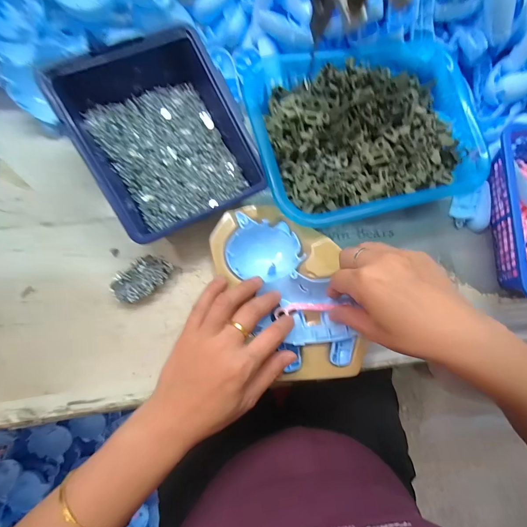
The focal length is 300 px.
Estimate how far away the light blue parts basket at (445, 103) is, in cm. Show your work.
Edges: (259, 151), (471, 99)
Physical size ≈ 25.1 cm
Size in the image = √((471 - 259)² + (151 - 99)²) = 218 px
Depth = focal length × physical size / size in the image = 300 × 25.1 / 218 = 34.5 cm
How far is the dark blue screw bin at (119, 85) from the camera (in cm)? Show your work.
Edges: (113, 45), (201, 219)
Physical size ≈ 19.3 cm
Size in the image = √((201 - 113)² + (219 - 45)²) = 195 px
Depth = focal length × physical size / size in the image = 300 × 19.3 / 195 = 29.7 cm
